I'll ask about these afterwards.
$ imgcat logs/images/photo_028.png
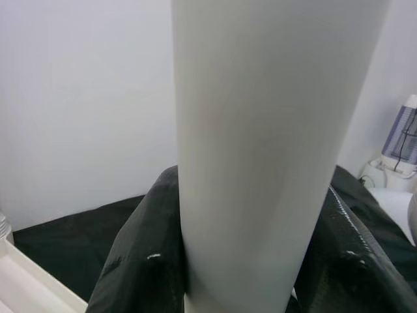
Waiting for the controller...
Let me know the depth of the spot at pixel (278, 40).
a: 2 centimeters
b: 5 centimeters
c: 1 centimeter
b

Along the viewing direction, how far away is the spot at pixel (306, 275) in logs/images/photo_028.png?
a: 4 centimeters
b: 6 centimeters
b

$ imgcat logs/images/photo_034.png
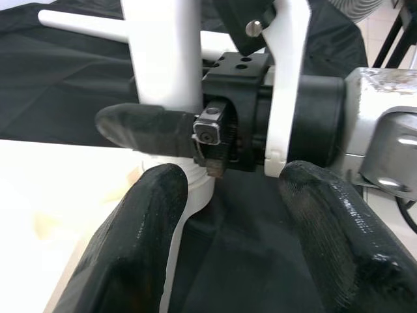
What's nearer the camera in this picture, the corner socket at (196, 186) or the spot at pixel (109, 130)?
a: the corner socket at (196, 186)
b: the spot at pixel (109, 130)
b

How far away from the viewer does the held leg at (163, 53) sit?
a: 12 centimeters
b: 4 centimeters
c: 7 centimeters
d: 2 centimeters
a

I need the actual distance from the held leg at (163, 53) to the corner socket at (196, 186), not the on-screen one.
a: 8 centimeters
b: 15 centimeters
a

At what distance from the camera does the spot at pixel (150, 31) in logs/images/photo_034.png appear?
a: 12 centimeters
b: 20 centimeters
a

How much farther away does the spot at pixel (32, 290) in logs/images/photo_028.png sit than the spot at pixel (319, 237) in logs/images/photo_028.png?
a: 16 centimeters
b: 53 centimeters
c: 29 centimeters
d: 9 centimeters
c

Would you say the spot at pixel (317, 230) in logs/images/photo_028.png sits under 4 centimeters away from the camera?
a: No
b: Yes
a

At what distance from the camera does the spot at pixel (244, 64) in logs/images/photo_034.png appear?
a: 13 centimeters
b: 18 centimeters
a

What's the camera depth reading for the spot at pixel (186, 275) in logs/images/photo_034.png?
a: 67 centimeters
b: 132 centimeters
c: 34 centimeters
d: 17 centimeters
d

